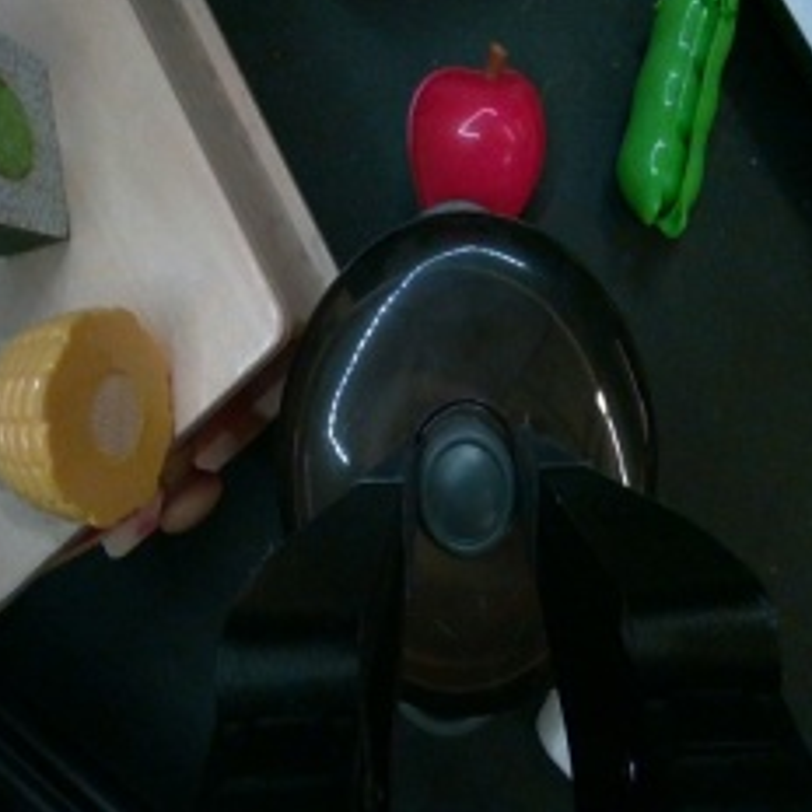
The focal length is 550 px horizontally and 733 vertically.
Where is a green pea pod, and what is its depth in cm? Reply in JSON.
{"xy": [680, 78], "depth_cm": 20.5}
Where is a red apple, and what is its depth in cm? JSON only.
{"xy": [481, 134], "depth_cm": 19.8}
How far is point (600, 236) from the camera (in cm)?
24.3
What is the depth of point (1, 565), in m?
0.177
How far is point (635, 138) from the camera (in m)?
0.212
